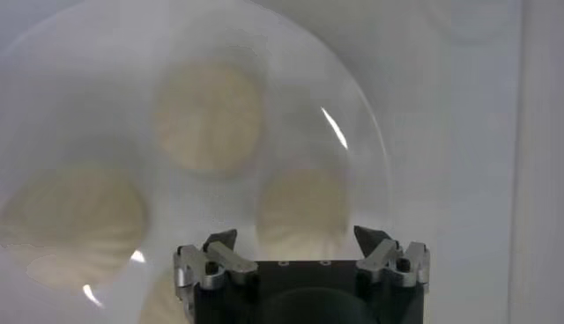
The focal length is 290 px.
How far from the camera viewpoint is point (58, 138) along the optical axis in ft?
0.644

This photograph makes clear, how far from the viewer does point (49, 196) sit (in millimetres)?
198

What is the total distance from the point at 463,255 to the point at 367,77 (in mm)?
217

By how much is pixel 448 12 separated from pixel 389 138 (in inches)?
5.69

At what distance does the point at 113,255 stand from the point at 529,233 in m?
0.424

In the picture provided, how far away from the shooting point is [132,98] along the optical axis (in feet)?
0.683

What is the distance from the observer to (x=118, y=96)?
0.672 feet

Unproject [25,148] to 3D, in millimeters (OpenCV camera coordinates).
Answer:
(-171, -13, 190)

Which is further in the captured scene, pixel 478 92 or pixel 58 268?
pixel 478 92

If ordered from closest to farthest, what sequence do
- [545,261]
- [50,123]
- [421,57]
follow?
[50,123] → [421,57] → [545,261]

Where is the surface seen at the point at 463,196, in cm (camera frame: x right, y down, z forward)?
(18.9, 3.1, 30.5)

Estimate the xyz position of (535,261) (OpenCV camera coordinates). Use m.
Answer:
(0.293, 0.109, 0.335)

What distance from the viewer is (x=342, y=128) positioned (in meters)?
0.248

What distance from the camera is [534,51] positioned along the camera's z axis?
1.050 feet

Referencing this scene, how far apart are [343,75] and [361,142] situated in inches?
2.28

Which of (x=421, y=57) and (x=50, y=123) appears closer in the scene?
(x=50, y=123)

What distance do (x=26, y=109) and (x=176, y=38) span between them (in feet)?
0.351

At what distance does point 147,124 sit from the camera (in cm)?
21.3

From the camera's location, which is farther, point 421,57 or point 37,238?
point 421,57

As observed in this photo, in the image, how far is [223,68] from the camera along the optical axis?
8.80 inches

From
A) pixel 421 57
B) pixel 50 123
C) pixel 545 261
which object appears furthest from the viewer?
pixel 545 261

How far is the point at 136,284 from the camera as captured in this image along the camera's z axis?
0.716 ft
